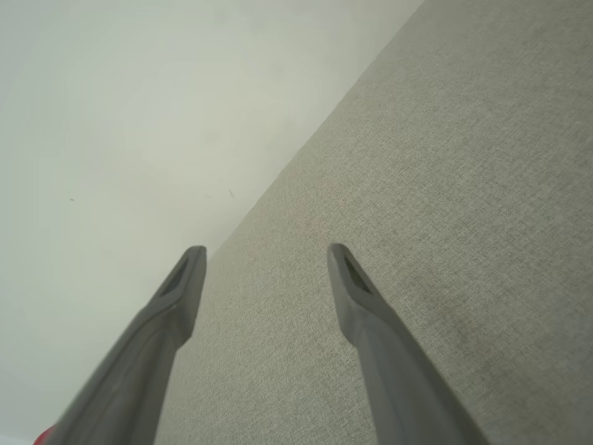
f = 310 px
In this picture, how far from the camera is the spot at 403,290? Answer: It's about 18.1 cm away.
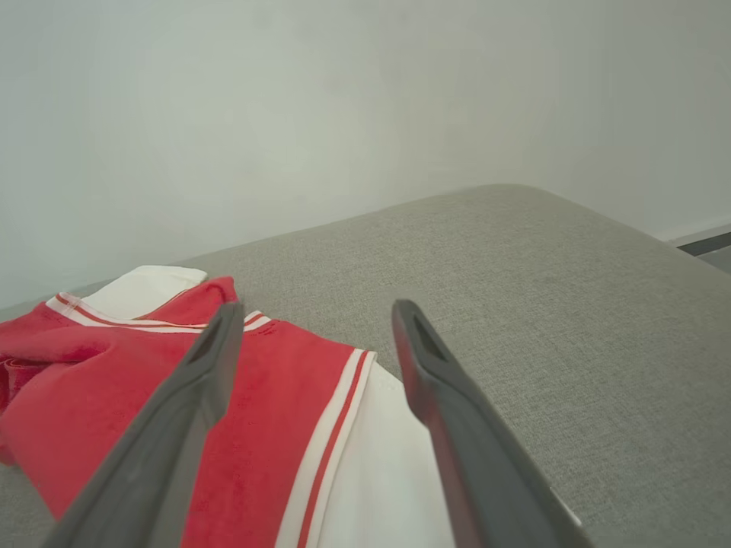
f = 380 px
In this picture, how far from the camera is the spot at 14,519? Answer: It's about 16.5 cm away.
